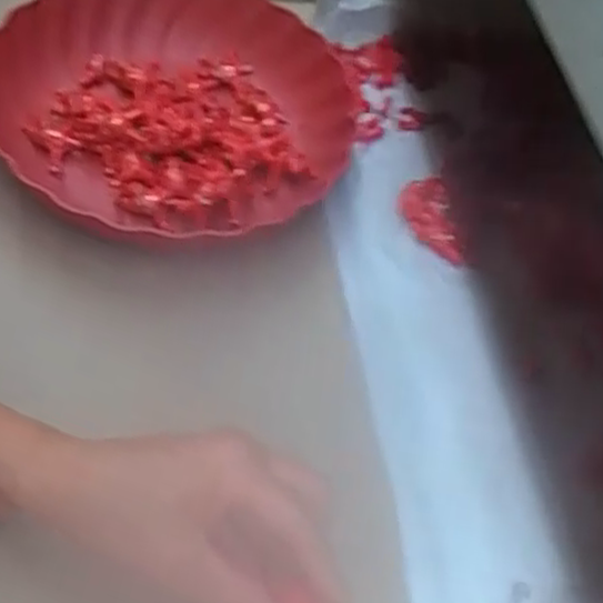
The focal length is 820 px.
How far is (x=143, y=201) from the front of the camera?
0.521 m

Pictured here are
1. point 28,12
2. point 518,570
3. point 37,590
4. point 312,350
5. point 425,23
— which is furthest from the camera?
point 425,23

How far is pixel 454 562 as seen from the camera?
1.394 feet

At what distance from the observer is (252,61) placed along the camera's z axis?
59.8 centimetres

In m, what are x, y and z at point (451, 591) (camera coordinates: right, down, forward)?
(0.077, 0.148, 0.417)

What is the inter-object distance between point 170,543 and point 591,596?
0.781ft

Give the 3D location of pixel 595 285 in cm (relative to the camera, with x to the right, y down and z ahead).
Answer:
(18.4, -0.9, 52.5)

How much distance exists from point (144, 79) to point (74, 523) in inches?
13.92

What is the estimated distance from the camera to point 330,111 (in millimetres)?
574

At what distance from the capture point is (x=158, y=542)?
313mm

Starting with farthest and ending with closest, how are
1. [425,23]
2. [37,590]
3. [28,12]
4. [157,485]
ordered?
1. [425,23]
2. [28,12]
3. [37,590]
4. [157,485]

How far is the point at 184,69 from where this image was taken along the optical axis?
602mm

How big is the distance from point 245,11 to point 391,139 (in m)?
0.143

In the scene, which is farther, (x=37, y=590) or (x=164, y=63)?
(x=164, y=63)

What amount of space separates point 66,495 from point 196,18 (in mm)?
404

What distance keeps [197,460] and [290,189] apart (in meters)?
0.281

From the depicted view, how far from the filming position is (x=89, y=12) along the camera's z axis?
0.579 meters

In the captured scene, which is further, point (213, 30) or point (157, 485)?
point (213, 30)

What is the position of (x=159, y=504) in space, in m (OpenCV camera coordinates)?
(-0.055, 0.079, 0.314)

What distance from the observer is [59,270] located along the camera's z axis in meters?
0.506

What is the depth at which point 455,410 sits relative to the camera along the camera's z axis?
471 mm

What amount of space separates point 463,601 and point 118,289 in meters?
0.270

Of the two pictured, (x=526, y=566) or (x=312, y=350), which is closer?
(x=526, y=566)
